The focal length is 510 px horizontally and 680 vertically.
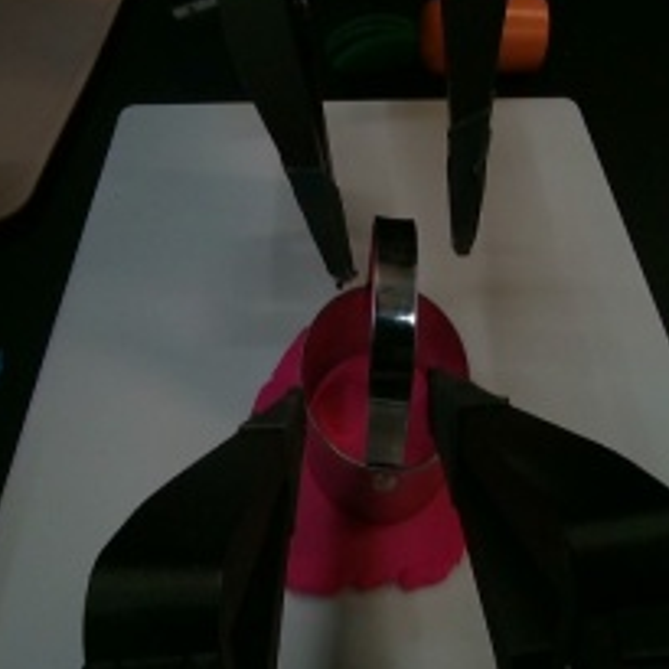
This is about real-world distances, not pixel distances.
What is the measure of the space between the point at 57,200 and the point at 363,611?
22.1 cm

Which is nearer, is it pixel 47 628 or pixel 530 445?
pixel 530 445

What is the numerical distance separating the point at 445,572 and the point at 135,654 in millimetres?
126

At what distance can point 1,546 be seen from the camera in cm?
18.7

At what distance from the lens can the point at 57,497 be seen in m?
0.196

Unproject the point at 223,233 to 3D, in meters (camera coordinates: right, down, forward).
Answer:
(-0.056, -0.038, 0.259)

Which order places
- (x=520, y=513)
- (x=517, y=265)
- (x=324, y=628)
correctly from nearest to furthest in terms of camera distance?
(x=520, y=513), (x=324, y=628), (x=517, y=265)

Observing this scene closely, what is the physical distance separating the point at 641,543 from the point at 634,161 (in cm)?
26.5

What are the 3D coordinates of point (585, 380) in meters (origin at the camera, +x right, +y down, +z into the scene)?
(0.109, 0.015, 0.216)

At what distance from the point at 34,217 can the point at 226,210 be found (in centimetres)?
9.9

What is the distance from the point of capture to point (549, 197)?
10.56 inches

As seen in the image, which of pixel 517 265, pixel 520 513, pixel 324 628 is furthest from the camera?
pixel 517 265

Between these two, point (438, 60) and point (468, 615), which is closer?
point (468, 615)

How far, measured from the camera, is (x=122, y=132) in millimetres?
296

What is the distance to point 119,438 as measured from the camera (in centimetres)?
20.9

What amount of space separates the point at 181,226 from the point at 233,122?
68mm

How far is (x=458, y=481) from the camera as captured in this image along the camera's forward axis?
12.4 cm

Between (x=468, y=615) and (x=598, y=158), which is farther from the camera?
(x=598, y=158)

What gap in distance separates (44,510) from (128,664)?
0.483 ft

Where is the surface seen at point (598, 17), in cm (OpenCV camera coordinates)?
(19.1, -17.2, 35.4)

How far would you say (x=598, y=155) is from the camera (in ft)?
0.932

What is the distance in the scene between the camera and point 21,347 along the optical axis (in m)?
0.227

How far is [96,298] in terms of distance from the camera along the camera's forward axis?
0.240 m
